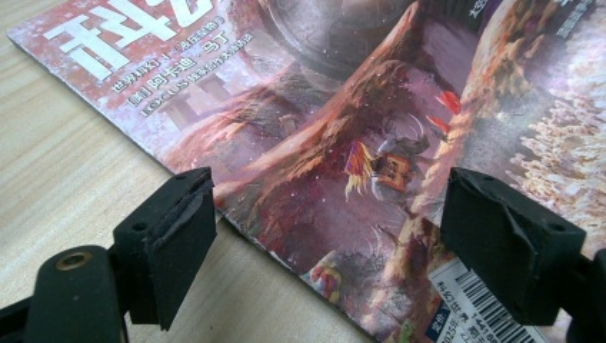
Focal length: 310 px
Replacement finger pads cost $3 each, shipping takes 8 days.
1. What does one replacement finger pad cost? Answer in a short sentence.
One replacement finger pad costs $3.
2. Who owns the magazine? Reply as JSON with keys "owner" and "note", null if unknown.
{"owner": null, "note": "can't tell the owner from the photo"}
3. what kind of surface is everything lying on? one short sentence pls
It's a light wood-grain surface.
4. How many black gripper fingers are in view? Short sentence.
There are two black gripper fingers in view.
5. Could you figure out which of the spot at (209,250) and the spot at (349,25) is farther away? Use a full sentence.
Of the two, the spot at (209,250) and the spot at (349,25), the farther is the spot at (349,25).
